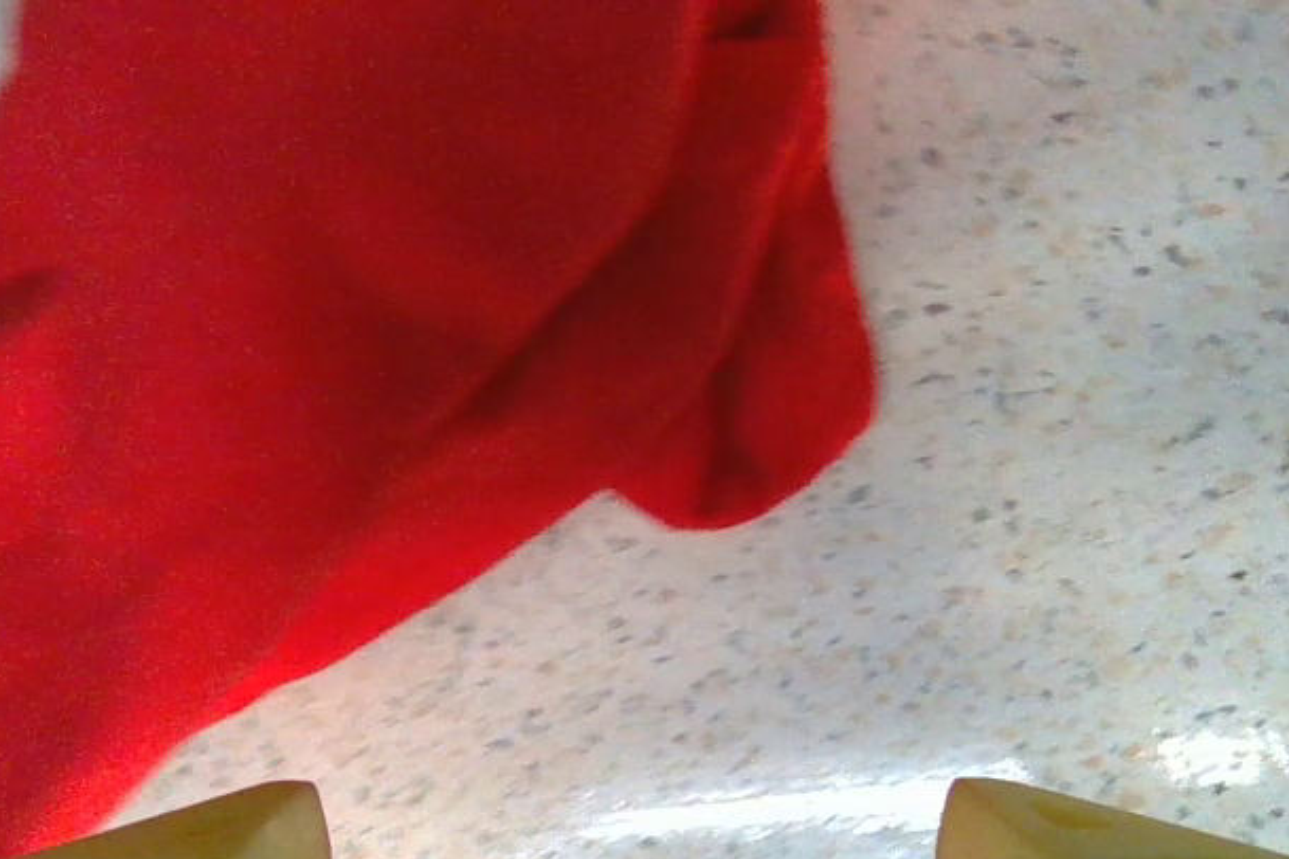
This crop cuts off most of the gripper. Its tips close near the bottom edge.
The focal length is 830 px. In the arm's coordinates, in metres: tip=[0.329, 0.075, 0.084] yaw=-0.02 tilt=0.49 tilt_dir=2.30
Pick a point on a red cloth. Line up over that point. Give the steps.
Red cloth: pixel (327, 290)
Where the gripper would land: (755, 658)
Offset right in the image ≈ -0.077 m
Offset up in the image ≈ 0.071 m
Image right, in the arm's axes = (cos(yaw), sin(yaw)) = (cos(-0.02), sin(-0.02)) = (1.000, -0.020)
Image up, in the arm's axes = (-sin(yaw), cos(yaw)) = (0.020, 1.000)
Move = offset right × image right + offset up × image up = -0.077 × (1.000, -0.020) + 0.071 × (0.020, 1.000) = (-0.076, 0.073) m
New position = tip + move = (0.329, 0.075) + (-0.076, 0.073) = (0.253, 0.148) m
Length of the move = √((-0.076)² + 0.073²) = 0.105 m
Lined up to begin with (within 0.02 m)? 0.105 ≥ 0.02, so no
